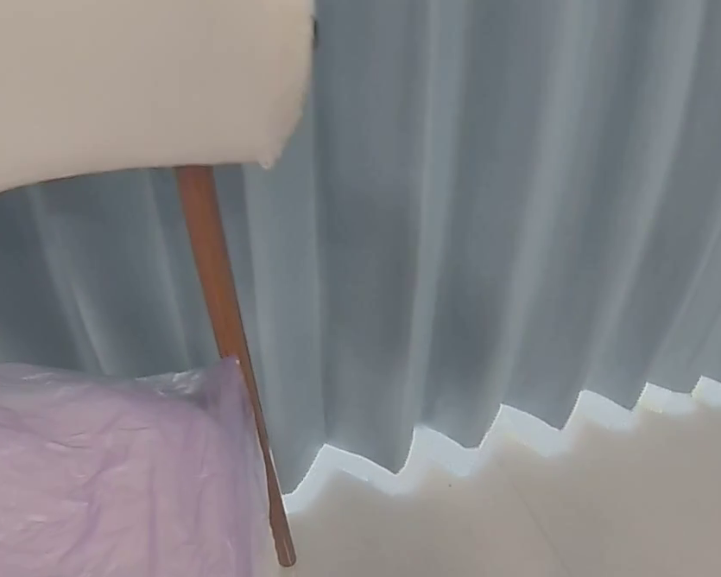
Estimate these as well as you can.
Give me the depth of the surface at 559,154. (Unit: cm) Relative to the camera, the surface at 559,154 sits at a depth of 52.2 cm.
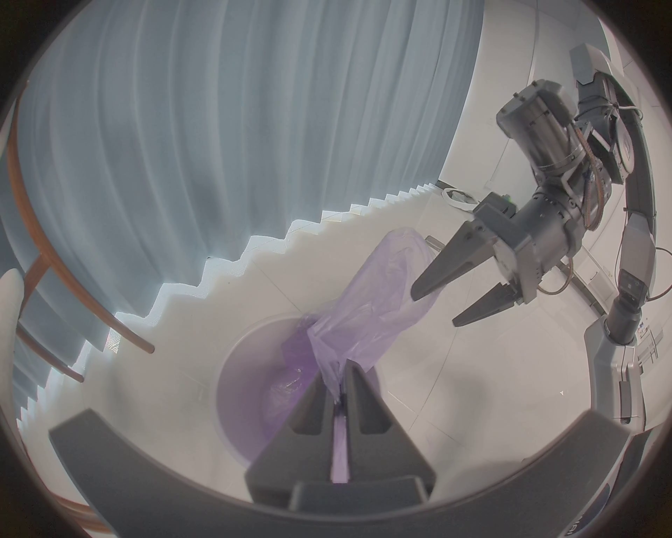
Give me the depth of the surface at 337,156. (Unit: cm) Relative to the camera, the surface at 337,156 sits at a depth of 69.3 cm.
